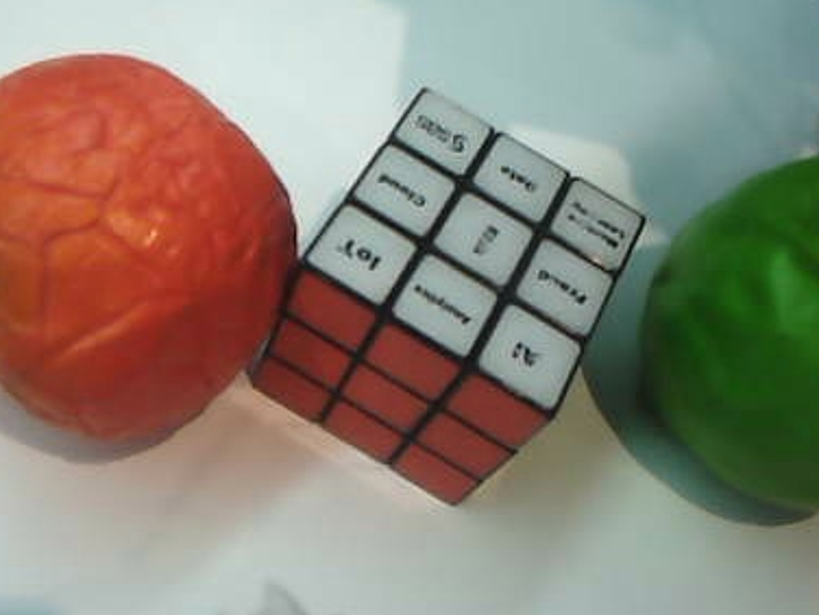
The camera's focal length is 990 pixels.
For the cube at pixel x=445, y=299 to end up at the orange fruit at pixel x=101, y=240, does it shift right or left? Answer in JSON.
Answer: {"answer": "left"}
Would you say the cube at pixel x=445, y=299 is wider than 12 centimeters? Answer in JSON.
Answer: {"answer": false}
